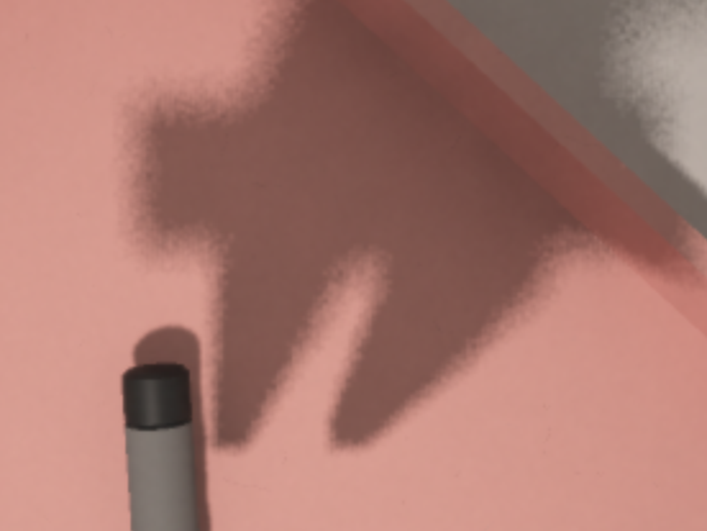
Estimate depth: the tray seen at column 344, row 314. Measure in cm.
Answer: 14.2 centimetres
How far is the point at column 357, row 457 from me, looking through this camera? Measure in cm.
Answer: 14.4 centimetres
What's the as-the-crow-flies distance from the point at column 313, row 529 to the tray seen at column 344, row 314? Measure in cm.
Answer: 4.4 centimetres
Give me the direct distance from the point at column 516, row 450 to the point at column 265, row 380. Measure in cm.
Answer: 5.2 centimetres
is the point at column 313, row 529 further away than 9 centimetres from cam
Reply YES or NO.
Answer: YES
